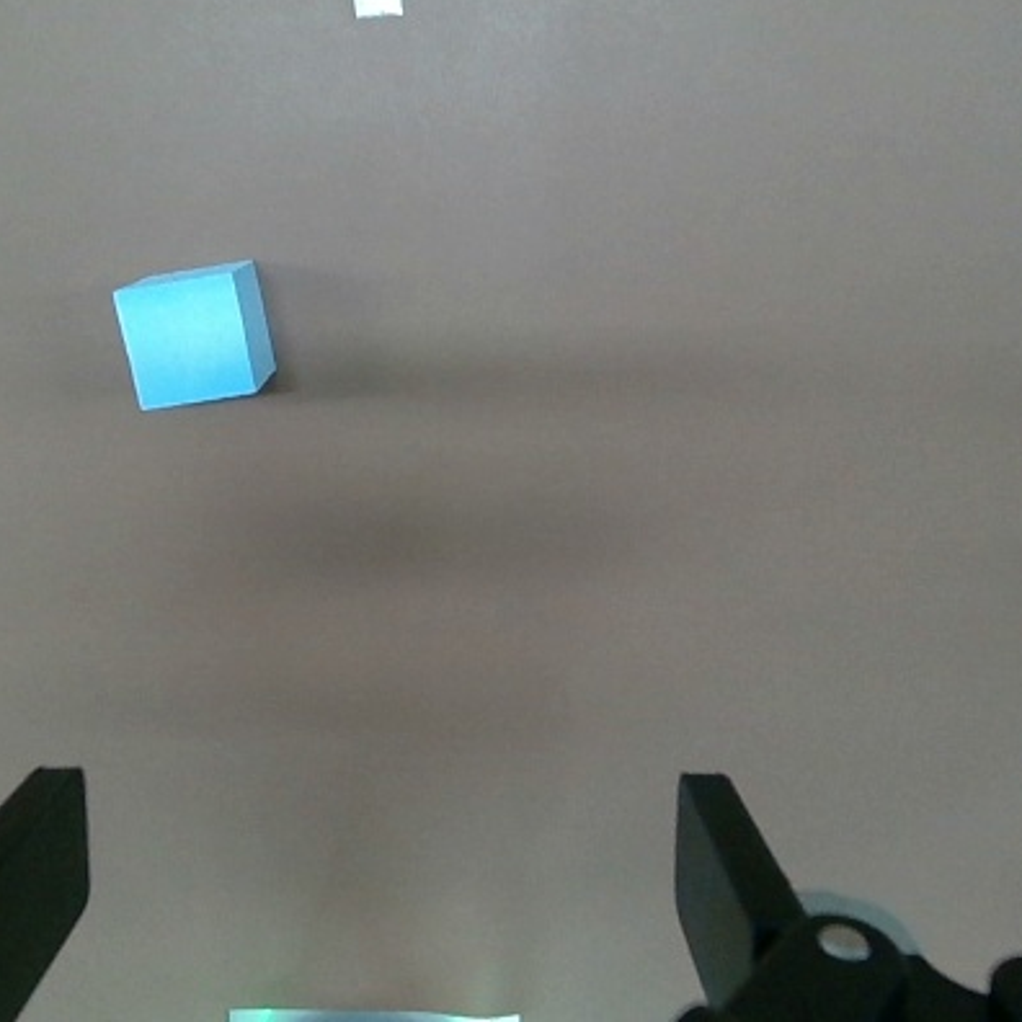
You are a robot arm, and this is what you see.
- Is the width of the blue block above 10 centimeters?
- No.
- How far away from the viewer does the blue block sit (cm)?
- It's roughly 48.8 centimeters from the lens.
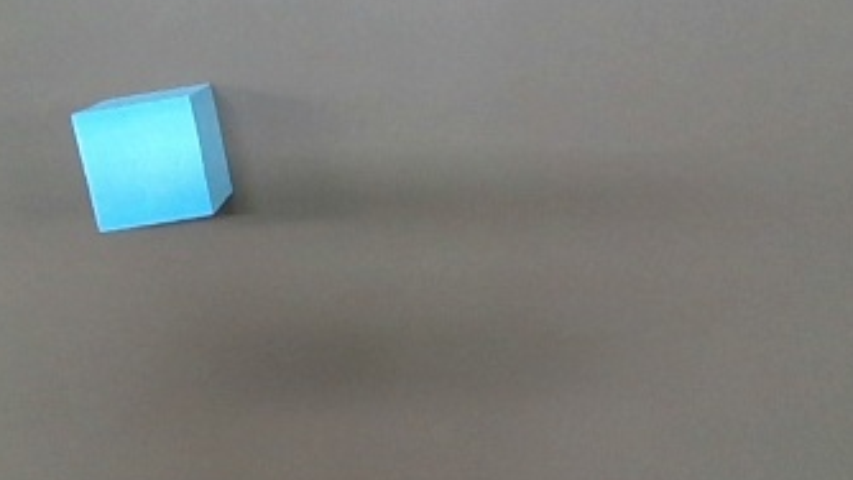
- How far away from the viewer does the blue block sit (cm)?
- It's roughly 48.8 centimeters from the lens.
